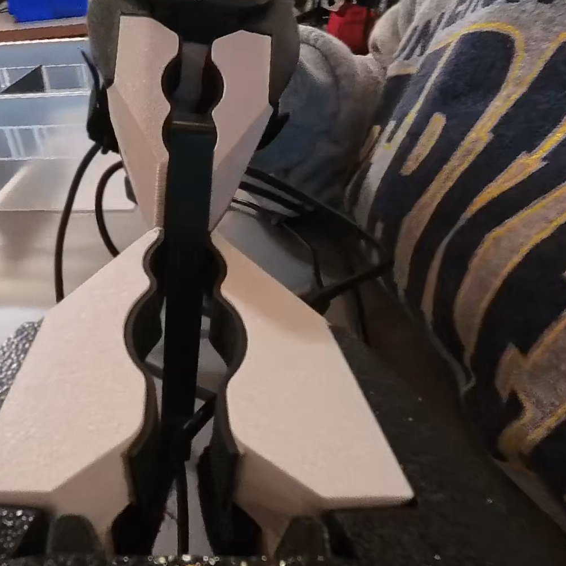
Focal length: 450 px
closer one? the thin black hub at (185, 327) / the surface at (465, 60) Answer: thin black hub at (185, 327)
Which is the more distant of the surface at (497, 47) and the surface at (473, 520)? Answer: surface at (497, 47)
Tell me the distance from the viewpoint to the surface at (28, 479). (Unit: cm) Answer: 5.9
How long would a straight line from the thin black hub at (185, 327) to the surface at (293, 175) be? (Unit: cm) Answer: 23.5
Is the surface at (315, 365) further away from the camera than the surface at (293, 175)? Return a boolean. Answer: false
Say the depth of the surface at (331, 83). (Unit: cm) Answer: 31.0
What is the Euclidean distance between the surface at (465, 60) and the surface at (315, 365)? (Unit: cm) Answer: 18.2
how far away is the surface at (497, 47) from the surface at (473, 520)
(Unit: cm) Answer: 19.1
